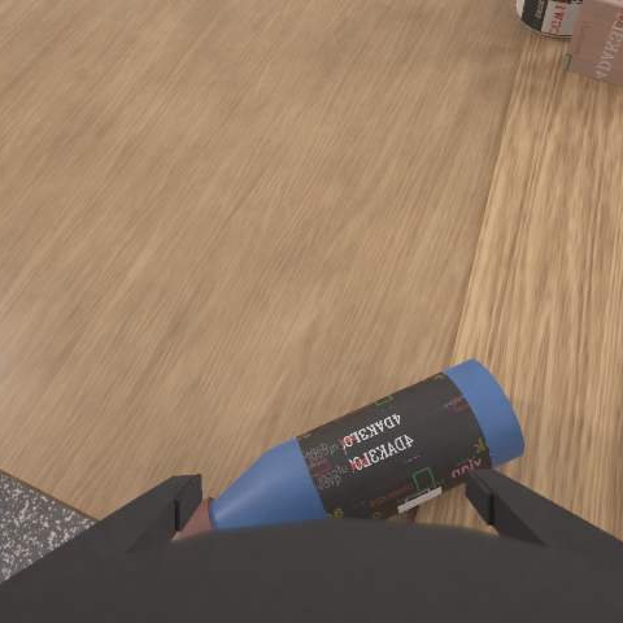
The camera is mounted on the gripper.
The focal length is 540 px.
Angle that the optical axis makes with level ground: 61 degrees
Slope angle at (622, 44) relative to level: 90 degrees
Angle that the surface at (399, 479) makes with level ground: 38 degrees
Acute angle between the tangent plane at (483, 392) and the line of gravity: 85 degrees
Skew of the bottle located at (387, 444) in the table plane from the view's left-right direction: 22 degrees
